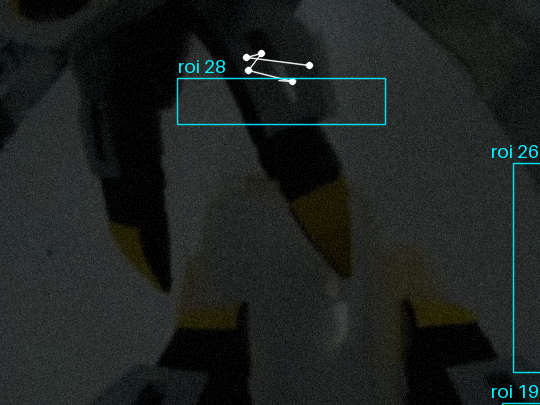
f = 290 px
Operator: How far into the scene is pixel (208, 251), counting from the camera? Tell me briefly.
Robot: Depth: 0.257 metres.
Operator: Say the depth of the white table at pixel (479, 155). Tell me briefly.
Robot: Approximately 0.245 metres.
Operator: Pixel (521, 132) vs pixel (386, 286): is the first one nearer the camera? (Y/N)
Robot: N.
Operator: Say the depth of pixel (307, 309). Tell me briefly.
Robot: About 0.208 metres.
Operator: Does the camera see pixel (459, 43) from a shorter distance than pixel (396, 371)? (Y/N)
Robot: N.
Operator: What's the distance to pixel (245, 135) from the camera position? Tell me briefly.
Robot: Estimated at 0.337 metres.
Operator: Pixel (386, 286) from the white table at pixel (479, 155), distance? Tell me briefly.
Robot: Straight line: 0.183 metres.
